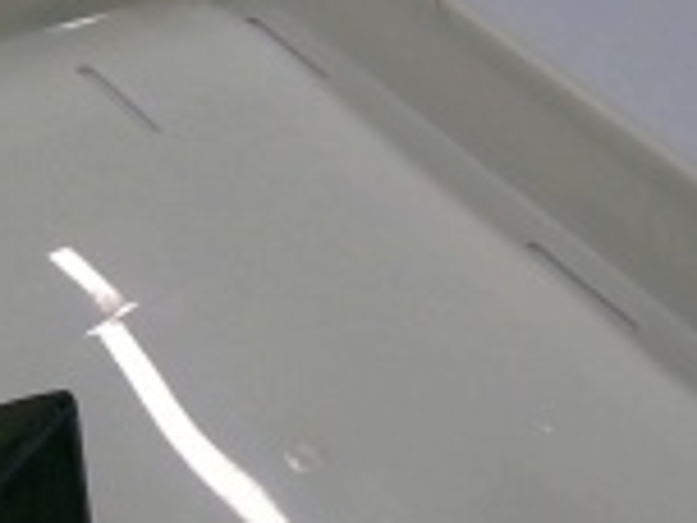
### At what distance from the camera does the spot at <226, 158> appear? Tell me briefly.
The distance from the camera to the spot at <226, 158> is 26.3 cm.

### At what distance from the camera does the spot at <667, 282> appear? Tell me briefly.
The distance from the camera to the spot at <667, 282> is 23.6 cm.

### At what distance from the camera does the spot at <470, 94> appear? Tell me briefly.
The distance from the camera to the spot at <470, 94> is 26.5 cm.

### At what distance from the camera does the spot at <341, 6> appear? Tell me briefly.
The distance from the camera to the spot at <341, 6> is 29.1 cm.

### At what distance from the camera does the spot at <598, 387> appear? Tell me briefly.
The distance from the camera to the spot at <598, 387> is 22.2 cm.

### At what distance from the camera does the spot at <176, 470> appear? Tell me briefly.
The distance from the camera to the spot at <176, 470> is 19.3 cm.

